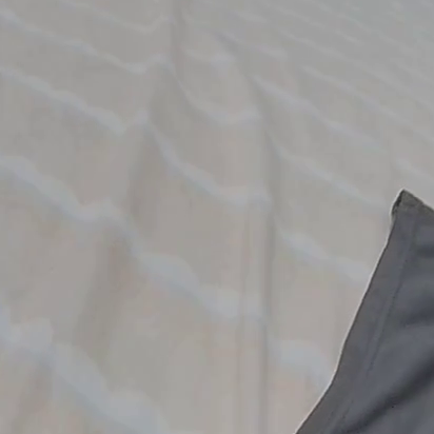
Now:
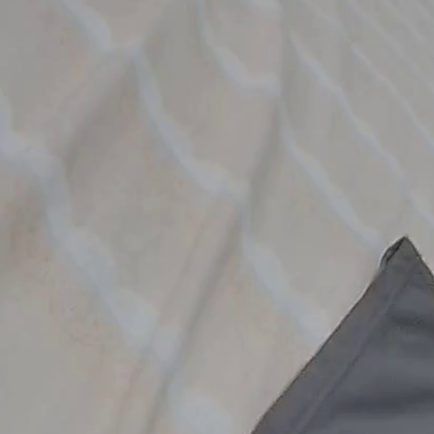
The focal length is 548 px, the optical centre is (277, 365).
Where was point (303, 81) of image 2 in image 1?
[276, 106]
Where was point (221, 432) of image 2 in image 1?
[317, 361]
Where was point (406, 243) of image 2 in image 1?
[406, 195]
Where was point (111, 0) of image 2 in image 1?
[108, 95]
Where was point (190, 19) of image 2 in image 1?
[171, 89]
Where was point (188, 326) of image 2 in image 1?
[263, 296]
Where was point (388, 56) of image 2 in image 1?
[334, 64]
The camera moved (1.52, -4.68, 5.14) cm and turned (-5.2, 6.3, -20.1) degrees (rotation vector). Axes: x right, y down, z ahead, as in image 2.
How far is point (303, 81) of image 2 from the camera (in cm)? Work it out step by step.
Same point in image 1: (276, 106)
Lens distortion: too large to triangulate
Depth ~ 32.2 cm
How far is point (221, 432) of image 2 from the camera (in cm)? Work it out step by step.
Same point in image 1: (317, 361)
Lens distortion: small
With the camera's turn undone = (317, 361) rotated by (5.2, -6.3, 20.1) degrees = (265, 316)
Disparity in y = 316 - 432 = -116 px
Pixels from centre = 316 - 365 = -49 px
Depth = (focal length * move down - pixels from centre * move ahead) / disparity = (548 * (-4.68) - (-49) * 5.14) / (-116) = (-2564.64 - (-251.86)) / (-116) = -2312.78 / (-116) = 19.9 cm
